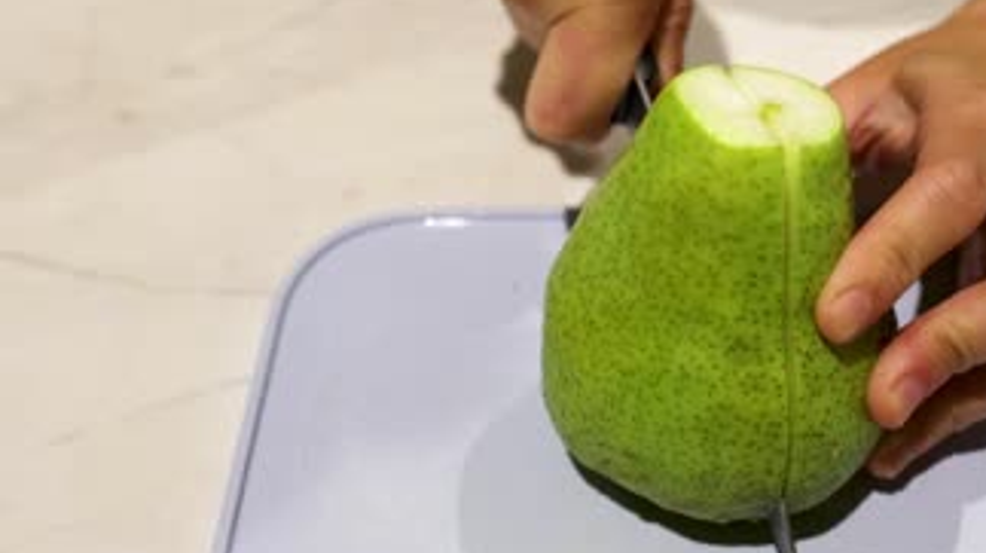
### Length of the straight line joining the green pear @ column 715, row 303 and the point at column 261, row 517?
5.4 inches

### please estimate depth for the green pear @ column 715, row 303
21.5 inches

### Depth to the point at column 352, row 148, please.
27.7 inches

### What's the straight distance from the point at column 480, row 22 over to the point at column 352, row 148?
2.7 inches

### Estimate the camera's range to the point at column 215, row 209.
26.8 inches

### What depth would a depth sensor at the camera report for the point at column 480, row 22?
29.4 inches

### Range to the point at column 261, row 517?
23.4 inches

